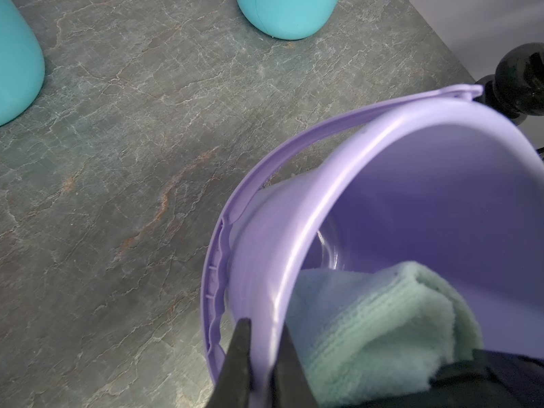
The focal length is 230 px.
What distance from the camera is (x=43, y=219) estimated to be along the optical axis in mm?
241

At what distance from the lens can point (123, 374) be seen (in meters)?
0.227

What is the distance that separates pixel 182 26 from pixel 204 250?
0.330 m

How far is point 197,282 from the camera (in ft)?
0.867

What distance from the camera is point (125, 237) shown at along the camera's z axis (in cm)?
25.7

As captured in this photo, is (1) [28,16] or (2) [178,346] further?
(1) [28,16]

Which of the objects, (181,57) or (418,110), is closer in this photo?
(418,110)

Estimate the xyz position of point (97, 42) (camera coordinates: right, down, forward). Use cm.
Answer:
(-25.2, -21.8, 30.9)

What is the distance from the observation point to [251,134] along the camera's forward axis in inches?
12.95

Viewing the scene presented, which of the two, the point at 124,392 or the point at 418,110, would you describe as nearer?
the point at 418,110

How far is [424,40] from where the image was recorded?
470mm

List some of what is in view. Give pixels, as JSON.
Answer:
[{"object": "cloth", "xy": [377, 324]}, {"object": "purple bucket", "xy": [438, 211]}]

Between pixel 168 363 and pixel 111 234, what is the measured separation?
0.148 metres

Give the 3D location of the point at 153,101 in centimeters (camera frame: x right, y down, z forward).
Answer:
(-16.7, -13.4, 30.6)

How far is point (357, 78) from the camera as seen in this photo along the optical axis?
40.4 cm

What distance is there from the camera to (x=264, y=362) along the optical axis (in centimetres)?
7.1

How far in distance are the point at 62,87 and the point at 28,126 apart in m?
0.063

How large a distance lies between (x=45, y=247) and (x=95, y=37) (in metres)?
0.281
